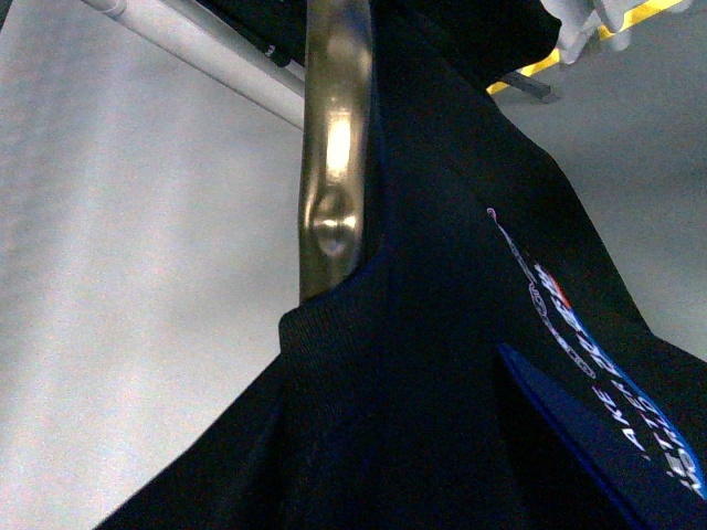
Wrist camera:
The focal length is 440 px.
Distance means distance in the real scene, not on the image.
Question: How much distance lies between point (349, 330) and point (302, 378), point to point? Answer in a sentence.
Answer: I'd say 0.012 m.

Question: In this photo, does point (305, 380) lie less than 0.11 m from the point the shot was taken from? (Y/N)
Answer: Y

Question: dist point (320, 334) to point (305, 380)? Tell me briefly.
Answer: Approximately 0.008 m.

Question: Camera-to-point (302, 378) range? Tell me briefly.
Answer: Depth: 0.072 m.

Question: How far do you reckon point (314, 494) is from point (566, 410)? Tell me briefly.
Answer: About 0.047 m apart.

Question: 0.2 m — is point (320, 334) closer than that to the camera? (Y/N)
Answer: Y

